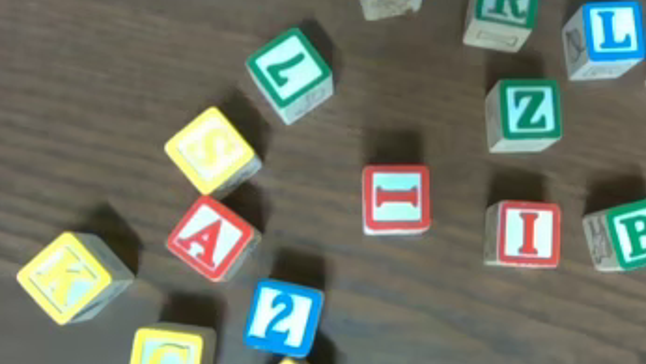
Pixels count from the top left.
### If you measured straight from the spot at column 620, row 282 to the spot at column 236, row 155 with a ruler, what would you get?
About 20.6 centimetres.

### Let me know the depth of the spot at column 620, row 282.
About 29.8 centimetres.

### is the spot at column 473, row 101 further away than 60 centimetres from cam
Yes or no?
No.

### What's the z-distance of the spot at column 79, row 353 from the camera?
About 30.6 centimetres.

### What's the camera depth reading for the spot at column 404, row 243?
About 30.7 centimetres.

